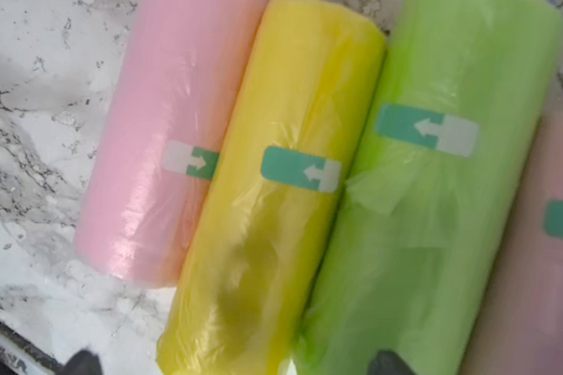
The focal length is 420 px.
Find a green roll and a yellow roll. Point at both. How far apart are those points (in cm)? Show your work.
Green roll: pixel (476, 41), depth ≈ 11.9 cm
Yellow roll: pixel (312, 71), depth ≈ 12.9 cm
Gap in the image plane ≈ 4.6 cm
Depth gap = 12.9 - 11.9 = 1.0 cm
Distance = √(gap in the image plane² + depth gap²) = √(4.6² + 1.0²) = 4.7 cm
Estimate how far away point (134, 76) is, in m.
0.15
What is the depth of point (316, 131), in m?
0.13
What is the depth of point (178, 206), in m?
0.15
